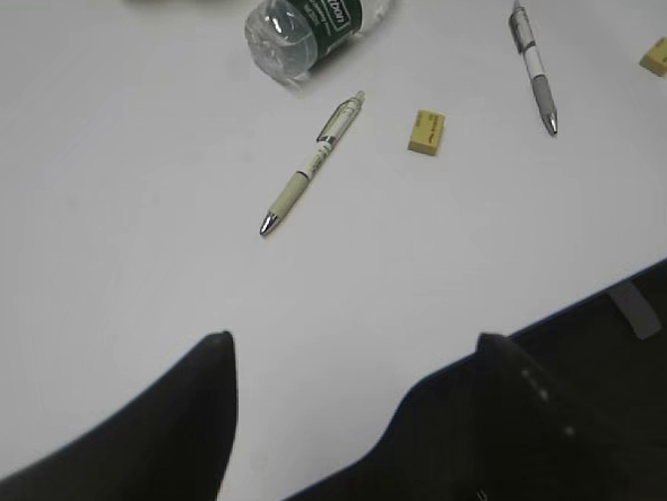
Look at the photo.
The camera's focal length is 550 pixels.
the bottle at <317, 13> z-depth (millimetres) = 409
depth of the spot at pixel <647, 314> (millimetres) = 1101
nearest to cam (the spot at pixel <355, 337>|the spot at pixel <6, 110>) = spot at pixel <355, 337>
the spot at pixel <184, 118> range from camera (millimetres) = 425
